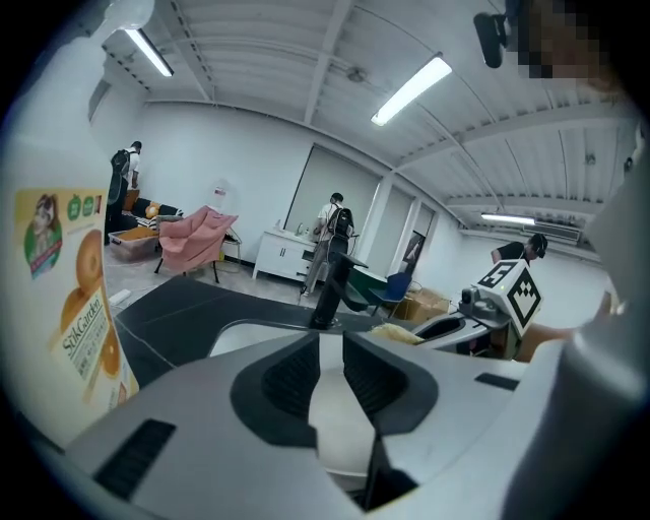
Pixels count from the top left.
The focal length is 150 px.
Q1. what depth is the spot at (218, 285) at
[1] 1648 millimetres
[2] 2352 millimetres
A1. 1

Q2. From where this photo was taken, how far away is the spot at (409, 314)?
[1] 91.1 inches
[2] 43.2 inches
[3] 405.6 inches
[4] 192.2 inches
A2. 1

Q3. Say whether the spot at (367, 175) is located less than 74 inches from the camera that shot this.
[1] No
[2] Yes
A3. 1

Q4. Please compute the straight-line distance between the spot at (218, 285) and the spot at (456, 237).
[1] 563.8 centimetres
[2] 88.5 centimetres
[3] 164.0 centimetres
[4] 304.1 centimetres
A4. 1

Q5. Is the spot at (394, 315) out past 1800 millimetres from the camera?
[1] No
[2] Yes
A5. 2

